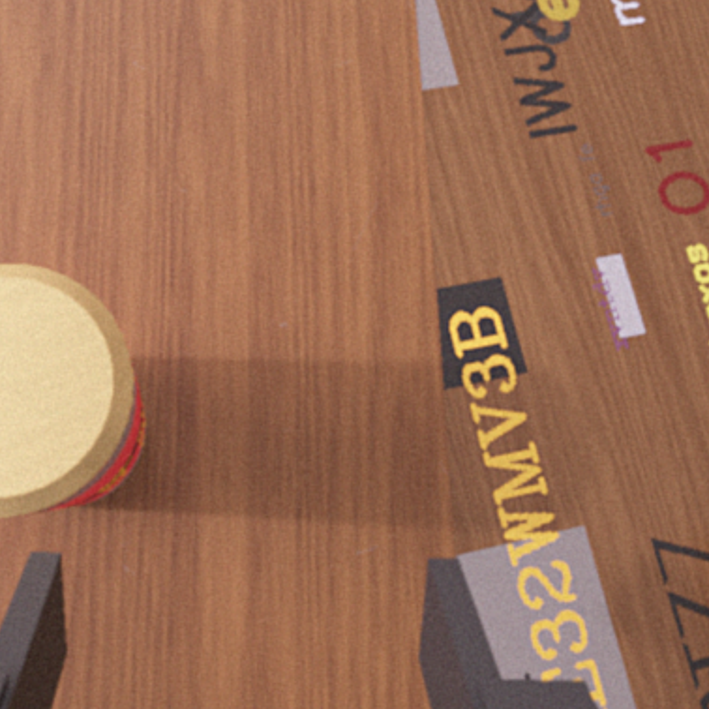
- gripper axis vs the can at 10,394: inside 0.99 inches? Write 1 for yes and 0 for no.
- 0
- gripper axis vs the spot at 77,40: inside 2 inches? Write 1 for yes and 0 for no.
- 0
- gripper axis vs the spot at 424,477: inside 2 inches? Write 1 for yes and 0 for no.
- 0
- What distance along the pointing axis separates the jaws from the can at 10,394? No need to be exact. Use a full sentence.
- The forward offset of the can at 10,394 from the gripper's fingertips along the tool axis is 1 inch.
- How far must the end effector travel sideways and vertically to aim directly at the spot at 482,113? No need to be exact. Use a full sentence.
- Aiming the tool tip at the spot at 482,113 without moving forward requires 4 inches to the right and 2 inches up.
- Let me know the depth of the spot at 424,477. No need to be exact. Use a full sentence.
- The range from the camera to the spot at 424,477 is 12 inches.
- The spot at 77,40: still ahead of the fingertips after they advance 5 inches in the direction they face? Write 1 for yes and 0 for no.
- 1
